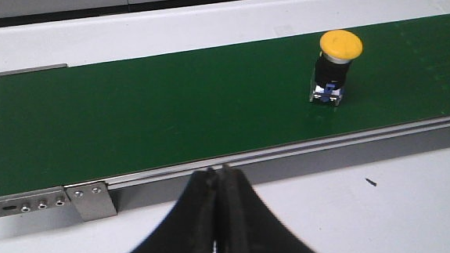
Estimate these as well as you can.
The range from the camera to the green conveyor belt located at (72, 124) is 377 mm.
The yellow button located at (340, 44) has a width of 36 mm.
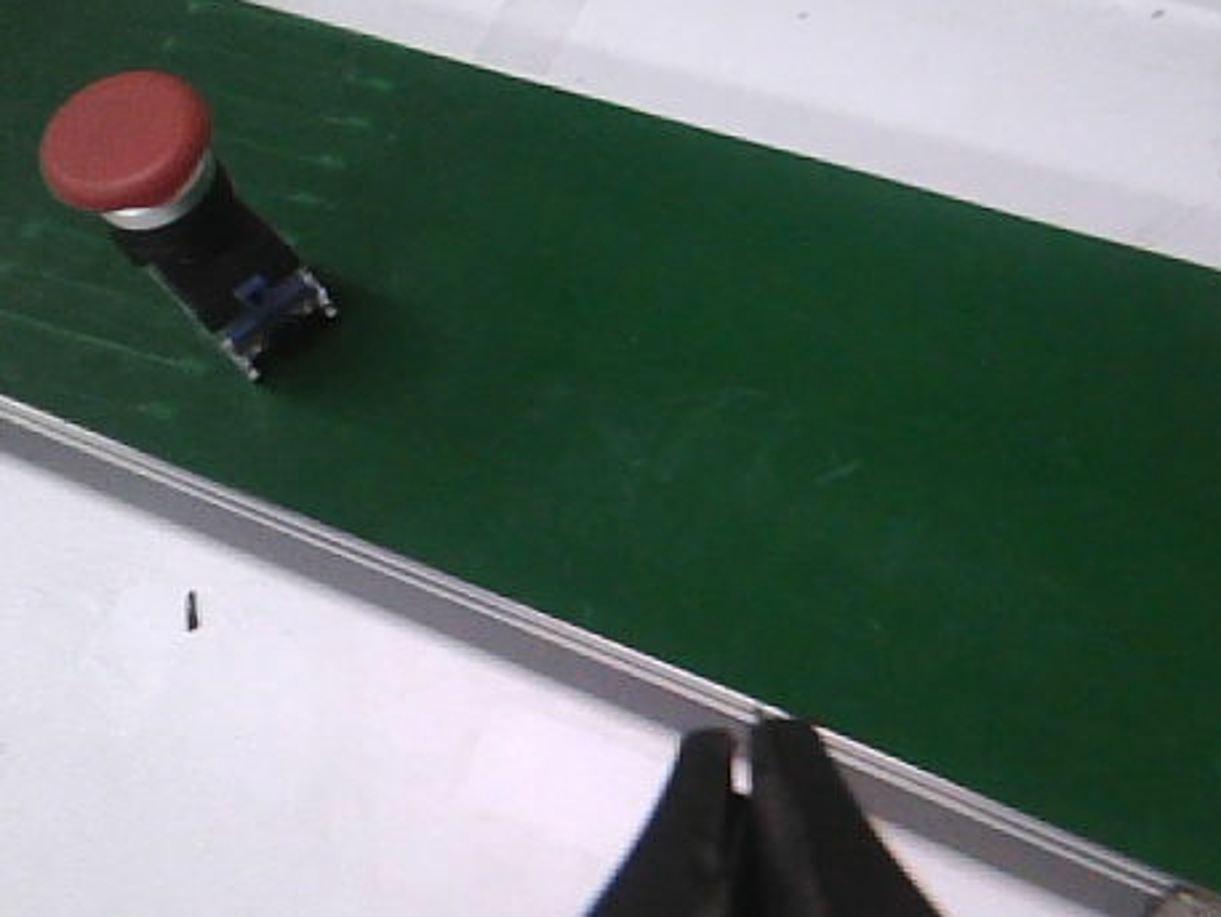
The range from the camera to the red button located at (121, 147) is 293 mm.
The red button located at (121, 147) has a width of 37 mm.
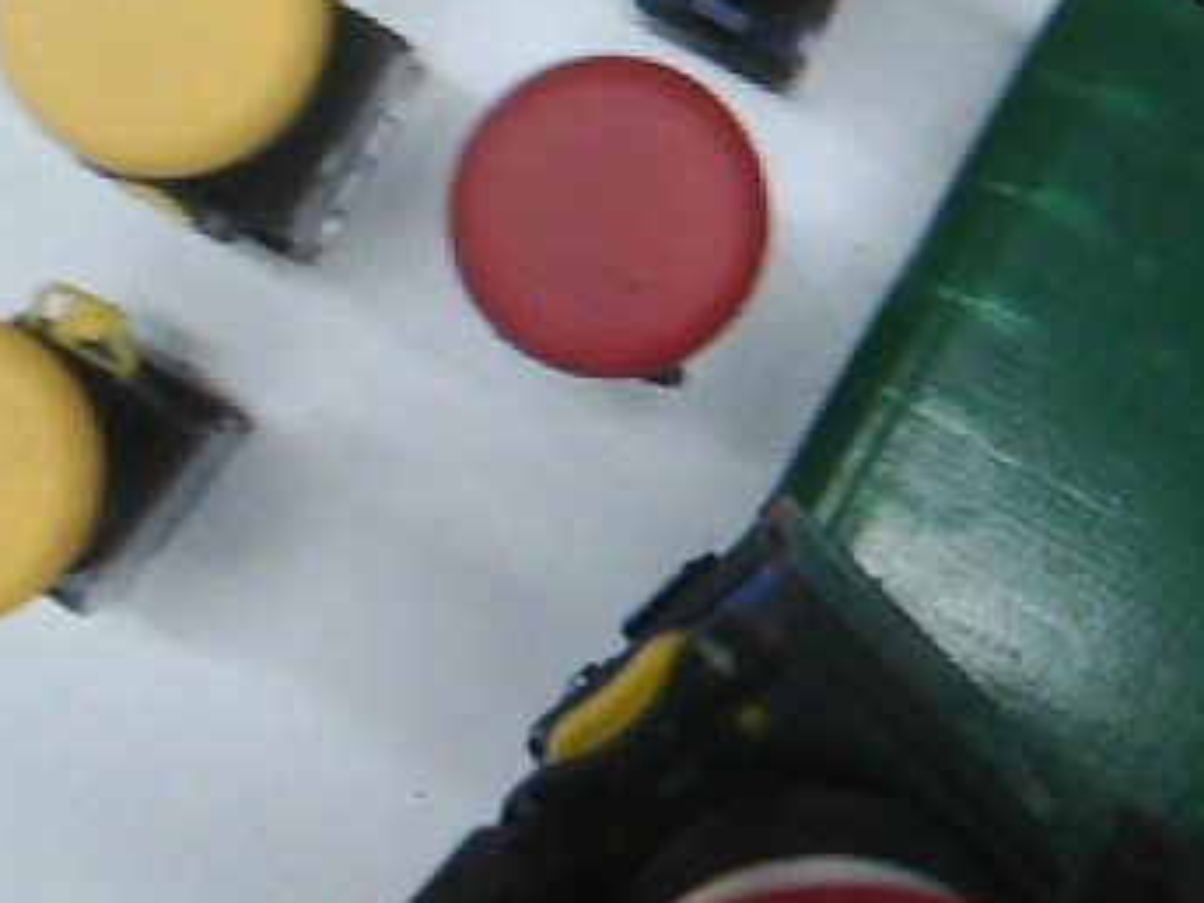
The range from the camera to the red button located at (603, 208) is 202 mm.
